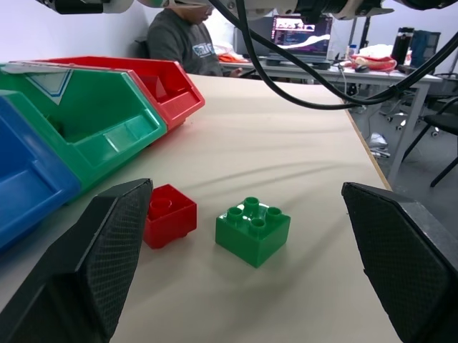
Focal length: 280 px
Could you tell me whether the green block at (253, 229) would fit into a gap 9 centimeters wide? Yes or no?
yes

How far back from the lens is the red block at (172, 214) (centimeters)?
around 16.5 centimeters

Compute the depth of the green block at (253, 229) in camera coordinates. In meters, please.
around 0.157 meters

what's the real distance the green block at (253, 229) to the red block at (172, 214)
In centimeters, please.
around 4.8 centimeters

